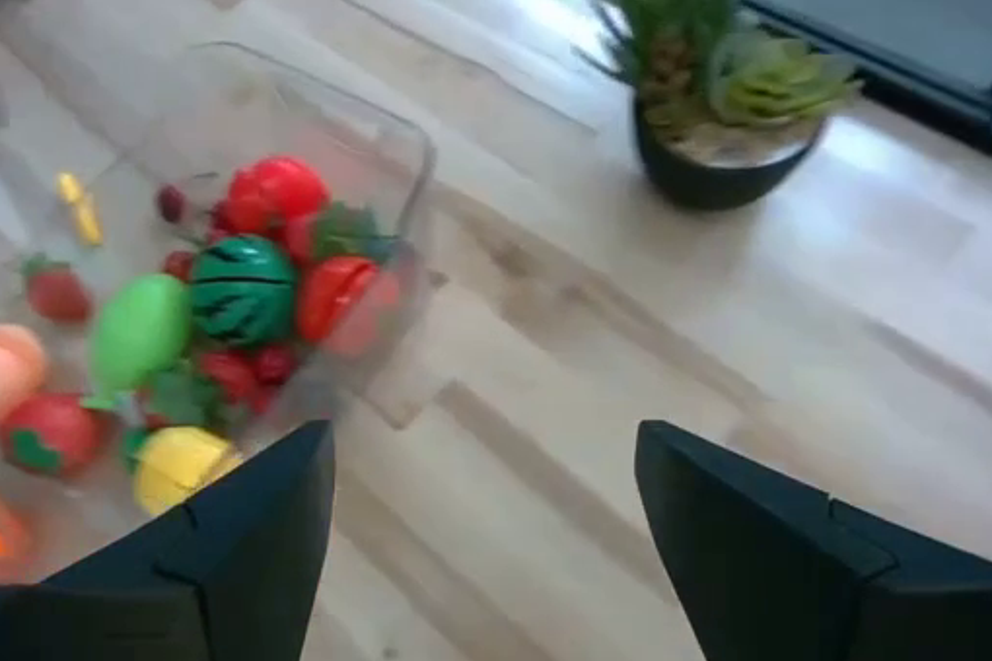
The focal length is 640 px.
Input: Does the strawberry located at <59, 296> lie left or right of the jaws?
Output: Should be left.
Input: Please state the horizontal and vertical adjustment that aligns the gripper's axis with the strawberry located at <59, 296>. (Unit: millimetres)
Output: The in-plane displacement from the gripper axis to the strawberry located at <59, 296> amounts to 246 millimetres to the left and 53 millimetres down.
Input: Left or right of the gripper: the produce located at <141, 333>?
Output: Hmm, left.
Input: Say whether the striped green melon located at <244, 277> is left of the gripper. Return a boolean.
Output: True
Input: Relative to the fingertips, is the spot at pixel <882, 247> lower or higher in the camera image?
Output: The spot at pixel <882, 247> is higher in the camera image.
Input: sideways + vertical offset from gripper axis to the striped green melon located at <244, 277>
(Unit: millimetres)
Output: Move the gripper 115 millimetres to the left and 29 millimetres down.
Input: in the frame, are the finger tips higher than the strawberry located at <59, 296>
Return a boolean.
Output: False.
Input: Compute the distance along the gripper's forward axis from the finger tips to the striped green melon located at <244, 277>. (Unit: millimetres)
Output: 226 millimetres.
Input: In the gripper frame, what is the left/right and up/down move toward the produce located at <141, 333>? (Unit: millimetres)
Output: The in-plane displacement from the gripper axis to the produce located at <141, 333> amounts to 172 millimetres to the left and 58 millimetres down.
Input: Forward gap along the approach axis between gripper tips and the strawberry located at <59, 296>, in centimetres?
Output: I'd say 27 centimetres.
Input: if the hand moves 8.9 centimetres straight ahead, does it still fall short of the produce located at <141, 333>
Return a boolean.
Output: True
